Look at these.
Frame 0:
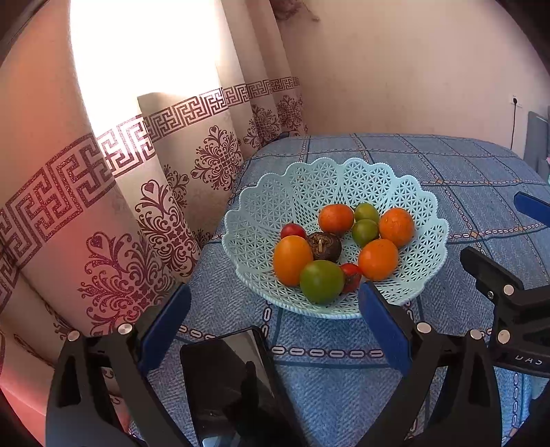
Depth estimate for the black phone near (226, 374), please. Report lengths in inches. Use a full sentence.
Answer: Relative to the camera, the black phone near (226, 374) sits at a depth of 5.2 in.
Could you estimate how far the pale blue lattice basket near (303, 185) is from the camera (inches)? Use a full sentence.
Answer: The distance from the camera to the pale blue lattice basket near (303, 185) is 10.7 in.
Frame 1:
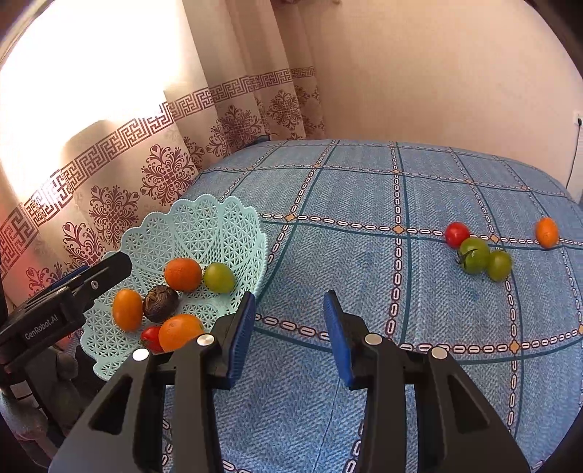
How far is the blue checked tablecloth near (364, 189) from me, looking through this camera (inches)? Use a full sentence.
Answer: The depth of the blue checked tablecloth near (364, 189) is 11.1 in.
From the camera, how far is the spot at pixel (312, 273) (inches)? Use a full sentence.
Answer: Looking through the camera, the spot at pixel (312, 273) is about 8.0 in away.
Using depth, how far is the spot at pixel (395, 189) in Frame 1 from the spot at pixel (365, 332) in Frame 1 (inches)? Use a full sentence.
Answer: distance from the spot at pixel (395, 189) in Frame 1 to the spot at pixel (365, 332) in Frame 1 is roughly 9.5 in
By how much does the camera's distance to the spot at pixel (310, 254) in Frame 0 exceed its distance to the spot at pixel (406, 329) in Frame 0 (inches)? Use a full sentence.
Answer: Compared with the spot at pixel (406, 329) in Frame 0, the spot at pixel (310, 254) in Frame 0 is farther from the lens by 4.5 in.
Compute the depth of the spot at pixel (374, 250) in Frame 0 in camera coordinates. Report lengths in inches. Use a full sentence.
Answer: In camera coordinates, the spot at pixel (374, 250) in Frame 0 has a depth of 6.5 in.
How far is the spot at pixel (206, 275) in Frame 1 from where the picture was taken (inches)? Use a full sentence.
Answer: The camera depth at the spot at pixel (206, 275) in Frame 1 is 7.8 in.
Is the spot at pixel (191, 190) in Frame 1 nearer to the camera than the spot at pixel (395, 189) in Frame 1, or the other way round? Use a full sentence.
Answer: Between the spot at pixel (395, 189) in Frame 1 and the spot at pixel (191, 190) in Frame 1, the one more in the foreground is the spot at pixel (395, 189) in Frame 1.
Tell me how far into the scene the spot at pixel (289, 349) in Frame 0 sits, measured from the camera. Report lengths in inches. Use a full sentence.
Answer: The camera is separated from the spot at pixel (289, 349) in Frame 0 by 5.8 in.
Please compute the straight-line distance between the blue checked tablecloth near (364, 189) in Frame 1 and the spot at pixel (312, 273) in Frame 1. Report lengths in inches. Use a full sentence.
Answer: The segment joining the blue checked tablecloth near (364, 189) in Frame 1 and the spot at pixel (312, 273) in Frame 1 has a length of 5.9 in.
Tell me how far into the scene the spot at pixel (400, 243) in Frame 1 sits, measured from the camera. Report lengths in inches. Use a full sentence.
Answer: The spot at pixel (400, 243) in Frame 1 appears at a camera distance of 8.3 in.
